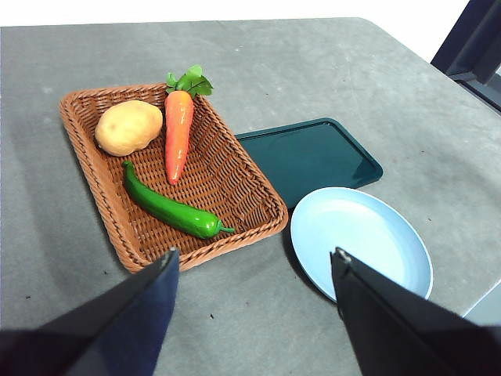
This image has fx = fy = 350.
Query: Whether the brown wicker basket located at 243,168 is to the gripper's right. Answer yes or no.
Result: No.
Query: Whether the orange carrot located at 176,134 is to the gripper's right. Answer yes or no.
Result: No.
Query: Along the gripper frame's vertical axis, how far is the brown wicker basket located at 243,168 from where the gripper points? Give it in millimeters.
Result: Go 64 mm down.
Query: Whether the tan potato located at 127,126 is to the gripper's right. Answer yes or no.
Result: No.
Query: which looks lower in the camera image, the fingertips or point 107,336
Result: In the camera image, point 107,336 appears lower than the fingertips.
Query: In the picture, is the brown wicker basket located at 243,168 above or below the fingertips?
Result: In the picture, the brown wicker basket located at 243,168 is above the fingertips.
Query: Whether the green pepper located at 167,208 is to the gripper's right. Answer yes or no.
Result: No.
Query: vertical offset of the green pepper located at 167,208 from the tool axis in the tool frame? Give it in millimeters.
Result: Go 94 mm down.
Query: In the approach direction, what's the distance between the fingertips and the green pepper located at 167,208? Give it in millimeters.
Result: 262 mm forward.
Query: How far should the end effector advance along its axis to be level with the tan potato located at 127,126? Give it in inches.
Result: The tan potato located at 127,126: 13 in.
